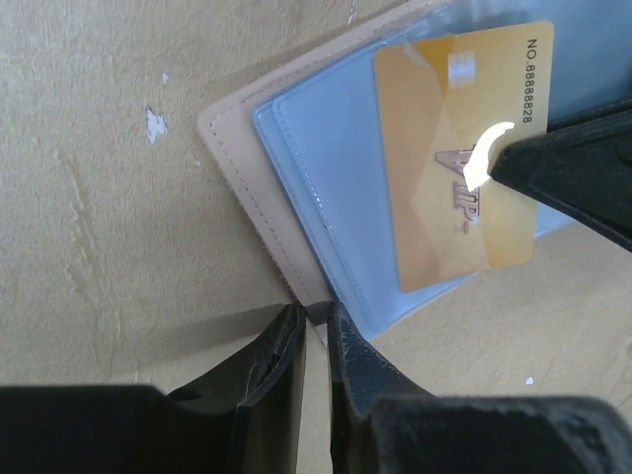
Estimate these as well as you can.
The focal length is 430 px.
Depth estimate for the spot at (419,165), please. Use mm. Around 138 millimeters
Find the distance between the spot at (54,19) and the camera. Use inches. Around 4.0 inches
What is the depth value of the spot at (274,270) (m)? Around 0.143 meters
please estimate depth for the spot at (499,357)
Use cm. Around 19.9 centimeters
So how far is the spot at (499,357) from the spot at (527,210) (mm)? Around 83 millimeters
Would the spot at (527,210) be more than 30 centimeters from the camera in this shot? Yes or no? No
